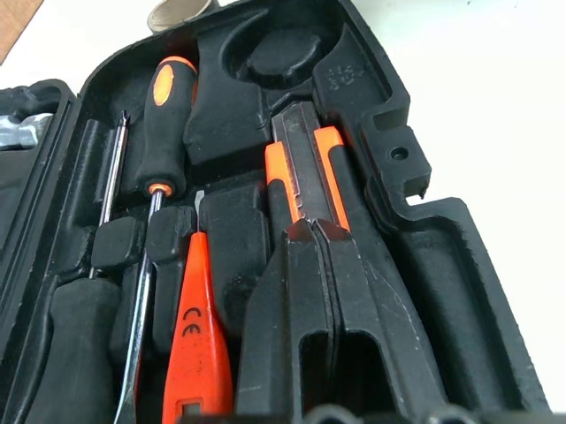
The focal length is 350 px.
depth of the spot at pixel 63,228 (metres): 0.137
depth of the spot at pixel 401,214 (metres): 0.103
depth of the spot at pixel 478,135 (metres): 0.136
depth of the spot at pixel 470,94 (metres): 0.146
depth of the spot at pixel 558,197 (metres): 0.116
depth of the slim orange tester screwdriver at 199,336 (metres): 0.098
